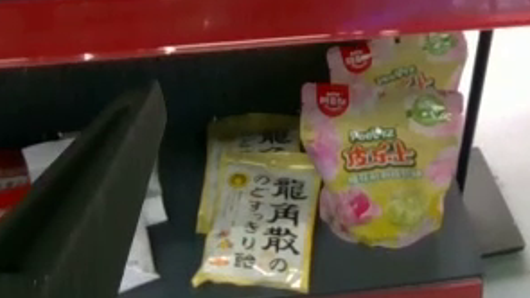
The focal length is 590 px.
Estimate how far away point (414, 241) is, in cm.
73.7
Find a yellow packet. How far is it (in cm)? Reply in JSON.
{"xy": [257, 245], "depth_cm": 70.6}
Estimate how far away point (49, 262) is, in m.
0.079
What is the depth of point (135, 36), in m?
0.365
